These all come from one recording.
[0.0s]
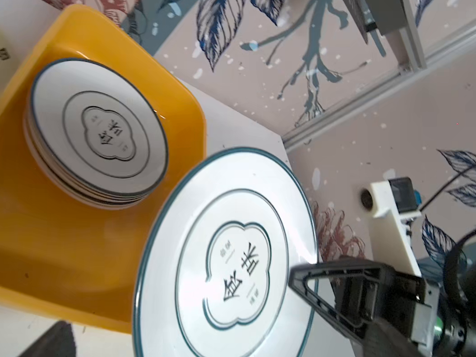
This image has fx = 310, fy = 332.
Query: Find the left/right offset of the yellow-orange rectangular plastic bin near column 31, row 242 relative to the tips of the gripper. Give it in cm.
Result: Just about 17.9cm left.
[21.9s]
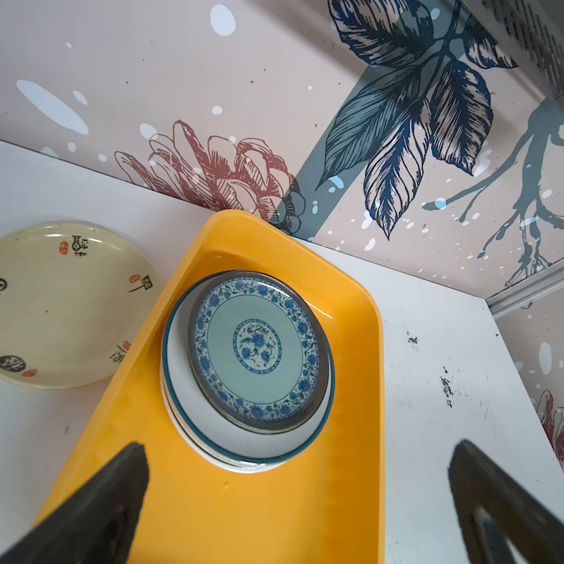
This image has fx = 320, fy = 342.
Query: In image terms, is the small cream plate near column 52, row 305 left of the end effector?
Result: Yes.
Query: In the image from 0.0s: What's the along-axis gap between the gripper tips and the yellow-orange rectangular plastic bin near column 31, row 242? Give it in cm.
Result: That'd be 17.1cm.
